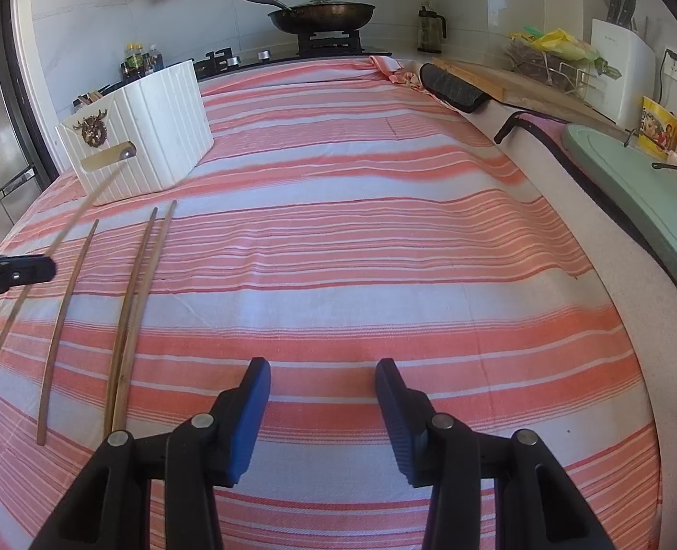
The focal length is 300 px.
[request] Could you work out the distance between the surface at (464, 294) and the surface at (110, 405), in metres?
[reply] Estimated: 0.20 metres.
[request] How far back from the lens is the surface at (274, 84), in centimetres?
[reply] I'd estimate 54 centimetres.
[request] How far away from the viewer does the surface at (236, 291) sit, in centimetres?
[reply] The camera is 16 centimetres from the surface at (236, 291).
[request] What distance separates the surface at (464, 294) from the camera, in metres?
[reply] It's roughly 0.15 metres from the lens.
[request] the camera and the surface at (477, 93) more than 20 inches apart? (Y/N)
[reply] N
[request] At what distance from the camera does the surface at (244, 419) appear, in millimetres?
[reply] Approximately 76 millimetres.
